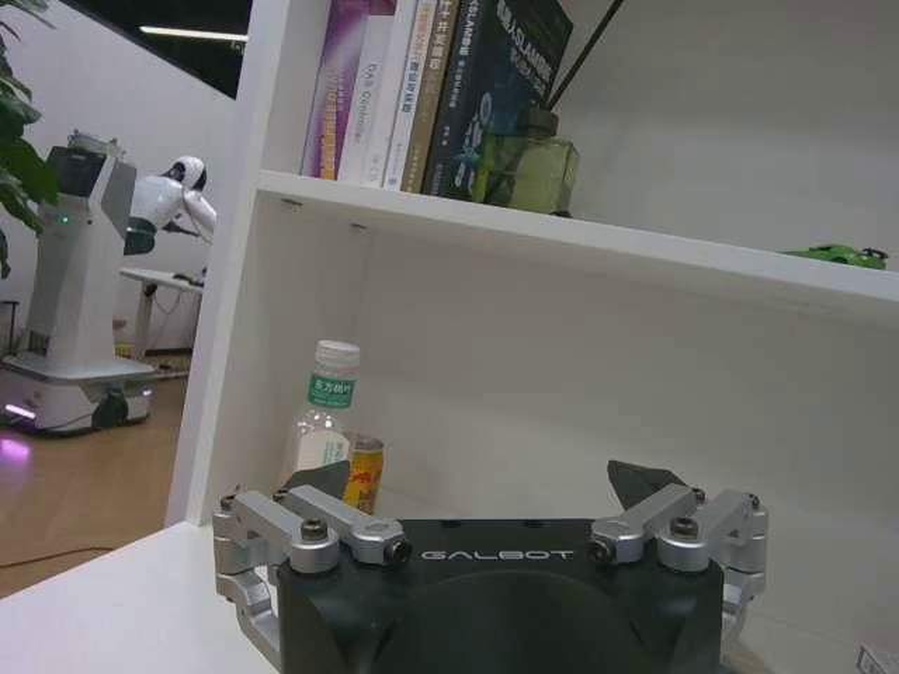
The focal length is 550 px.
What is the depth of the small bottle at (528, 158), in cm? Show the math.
Real size ~ 9.3 cm
Edges: (483, 149), (576, 168)
Apparent size = sqrt((576 - 483)**2 + (168 - 149)**2) = 95 px
Depth = focal length * real size / apparent size = 550 * 9.3 / 95 = 53.8 cm
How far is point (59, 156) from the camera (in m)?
2.385
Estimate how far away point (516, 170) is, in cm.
53.5
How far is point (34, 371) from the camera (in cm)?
235.1
